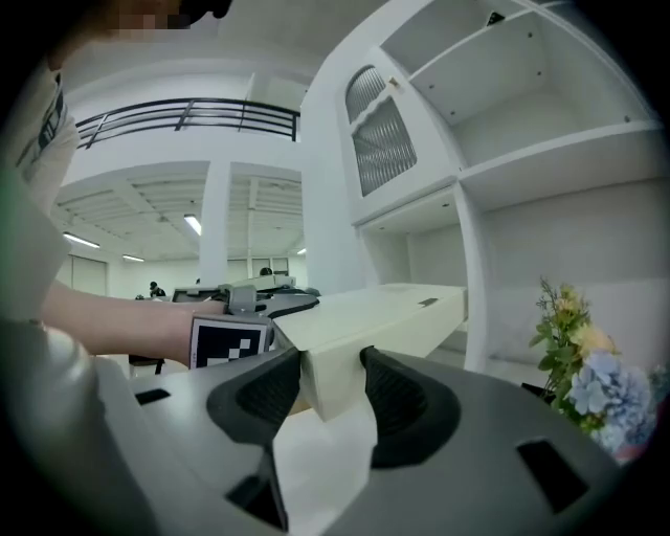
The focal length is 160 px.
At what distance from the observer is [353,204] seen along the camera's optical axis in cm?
43.4

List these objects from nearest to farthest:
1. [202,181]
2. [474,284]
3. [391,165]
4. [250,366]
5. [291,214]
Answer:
[250,366], [474,284], [391,165], [202,181], [291,214]

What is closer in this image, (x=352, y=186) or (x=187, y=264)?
(x=352, y=186)

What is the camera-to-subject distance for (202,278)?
109.6 centimetres

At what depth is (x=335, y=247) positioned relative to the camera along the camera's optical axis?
102.4cm

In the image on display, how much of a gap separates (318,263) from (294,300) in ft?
3.529

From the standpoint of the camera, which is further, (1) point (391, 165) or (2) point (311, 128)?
(2) point (311, 128)

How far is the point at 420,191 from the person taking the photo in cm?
26.3

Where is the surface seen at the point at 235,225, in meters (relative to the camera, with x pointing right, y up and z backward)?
(-2.121, 0.968, -2.985)

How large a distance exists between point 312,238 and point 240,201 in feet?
5.804

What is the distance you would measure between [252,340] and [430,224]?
0.484m

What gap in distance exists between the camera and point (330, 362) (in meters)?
0.095

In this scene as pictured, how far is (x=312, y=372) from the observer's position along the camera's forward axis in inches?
3.62

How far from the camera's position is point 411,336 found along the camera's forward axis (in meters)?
0.127

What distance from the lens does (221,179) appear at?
3.872ft

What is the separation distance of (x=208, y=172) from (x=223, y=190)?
9.94 inches

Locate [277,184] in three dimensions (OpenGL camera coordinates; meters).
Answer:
(-0.828, 1.262, -2.076)

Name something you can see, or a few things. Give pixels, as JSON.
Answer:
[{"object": "box", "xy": [366, 313]}]
